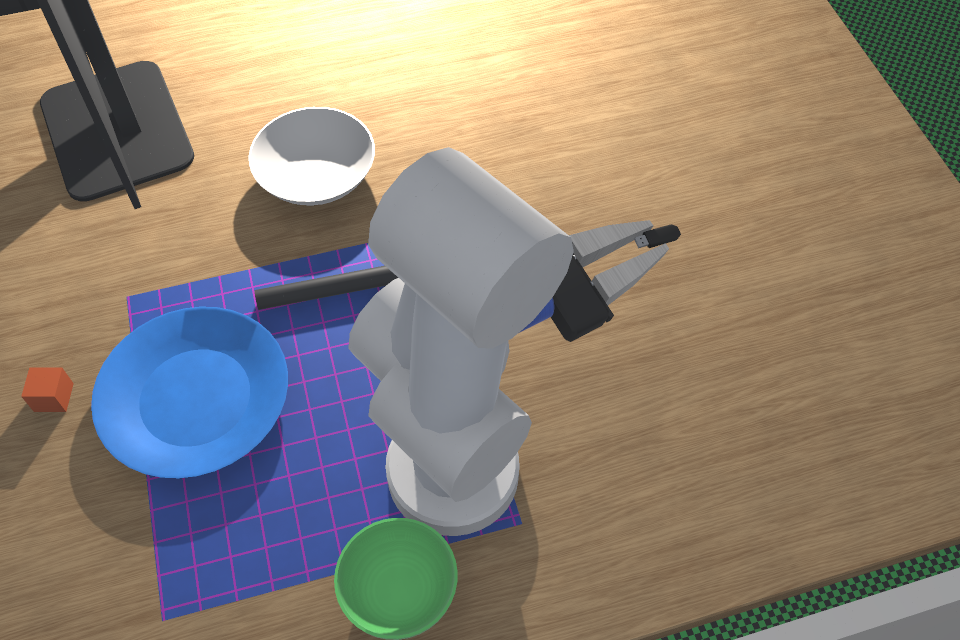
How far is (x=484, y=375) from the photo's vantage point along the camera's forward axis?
0.867m

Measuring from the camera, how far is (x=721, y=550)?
3.471 ft

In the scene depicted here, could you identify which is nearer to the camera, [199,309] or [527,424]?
[527,424]

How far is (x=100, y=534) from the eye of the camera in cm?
106.9

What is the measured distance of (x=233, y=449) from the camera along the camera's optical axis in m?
1.103

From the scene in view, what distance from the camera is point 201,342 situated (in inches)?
46.79

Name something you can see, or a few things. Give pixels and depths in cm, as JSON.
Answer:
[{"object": "bowl", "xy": [312, 155], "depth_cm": 134.9}]

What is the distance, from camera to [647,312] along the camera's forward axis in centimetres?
121.8

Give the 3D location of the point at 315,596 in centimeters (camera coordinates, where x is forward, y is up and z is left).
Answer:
(103.3, -28.5, 17.0)

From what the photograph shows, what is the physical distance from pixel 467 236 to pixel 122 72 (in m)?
0.903

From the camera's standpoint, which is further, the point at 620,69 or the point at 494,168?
the point at 620,69

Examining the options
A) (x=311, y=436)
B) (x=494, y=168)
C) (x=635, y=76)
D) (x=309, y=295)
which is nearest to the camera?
(x=311, y=436)

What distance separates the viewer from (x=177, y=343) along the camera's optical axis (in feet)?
3.891

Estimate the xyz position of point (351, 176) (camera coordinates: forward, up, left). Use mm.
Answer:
(1324, 190, 170)

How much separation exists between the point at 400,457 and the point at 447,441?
0.532 ft

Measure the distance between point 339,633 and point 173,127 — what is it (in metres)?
0.734

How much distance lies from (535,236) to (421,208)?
3.52 inches

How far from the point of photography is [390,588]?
1033mm
